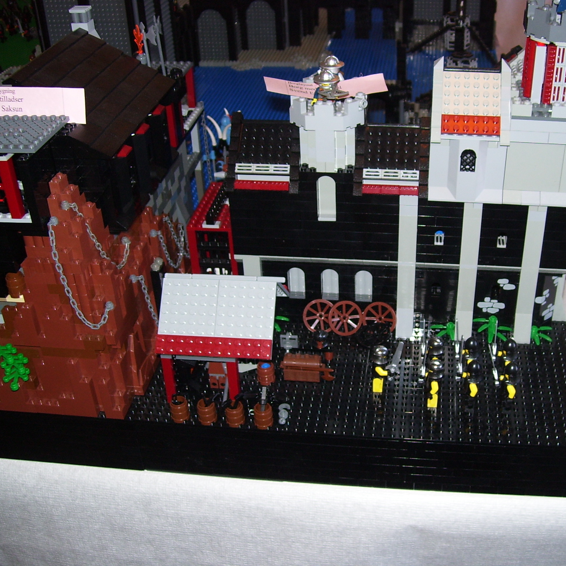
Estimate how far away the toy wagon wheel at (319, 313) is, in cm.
75.9
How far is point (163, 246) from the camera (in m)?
0.745
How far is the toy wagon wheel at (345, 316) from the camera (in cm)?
75.6
